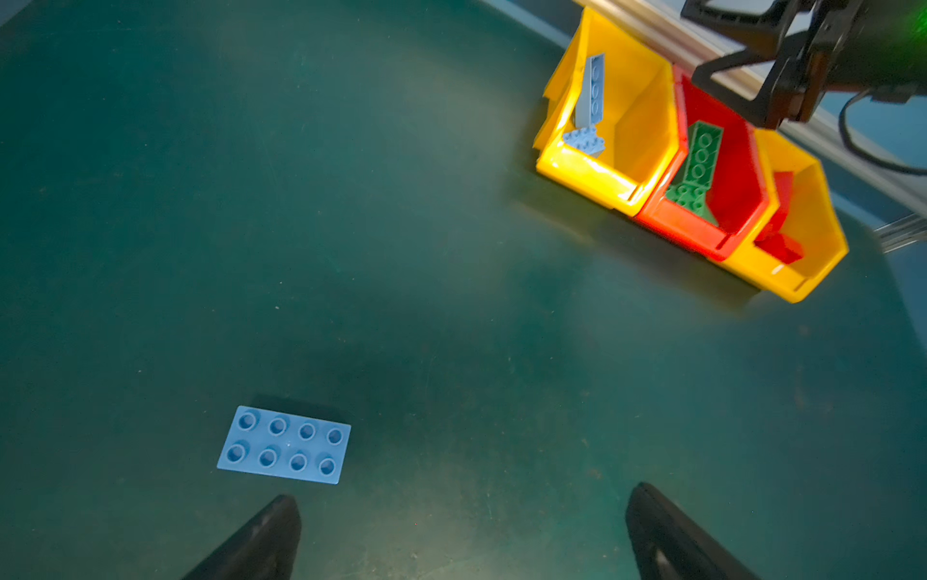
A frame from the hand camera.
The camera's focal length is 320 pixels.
Hey, the gripper's getting a bit close to the yellow bin at (642, 129) — which way should it scoot sideways to line up?
Answer: right
For the yellow bin at (642, 129), the stationary target, which direction must the stray blue brick at (275, 443) be moved horizontally in the image?
Answer: right
does moving the yellow bin at (642, 129) to the stray blue brick at (275, 443) mean bringing it closer to the camera or farther from the camera?
Answer: closer
Should the stray blue brick at (275, 443) go down or up in the frame in order to reach the yellow bin at (642, 129)?
Answer: up
